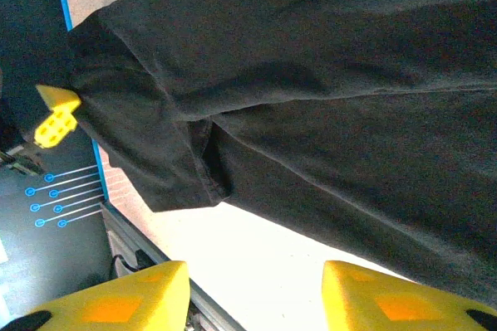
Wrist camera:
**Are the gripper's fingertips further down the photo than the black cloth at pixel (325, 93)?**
Yes.

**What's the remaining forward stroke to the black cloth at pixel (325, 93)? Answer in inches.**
Something like 4.8 inches.

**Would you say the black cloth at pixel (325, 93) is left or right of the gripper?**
right

